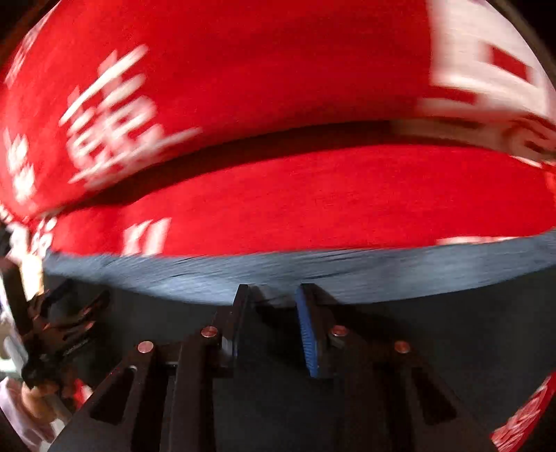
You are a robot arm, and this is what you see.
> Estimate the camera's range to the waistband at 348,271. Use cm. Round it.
Roughly 10 centimeters.
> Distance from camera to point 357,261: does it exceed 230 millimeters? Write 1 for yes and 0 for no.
0
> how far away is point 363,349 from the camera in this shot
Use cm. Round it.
Roughly 6 centimeters.
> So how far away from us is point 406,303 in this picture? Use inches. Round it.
Roughly 4 inches.
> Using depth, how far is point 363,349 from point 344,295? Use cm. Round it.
Roughly 4 centimeters.
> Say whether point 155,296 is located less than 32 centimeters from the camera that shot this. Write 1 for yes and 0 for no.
1
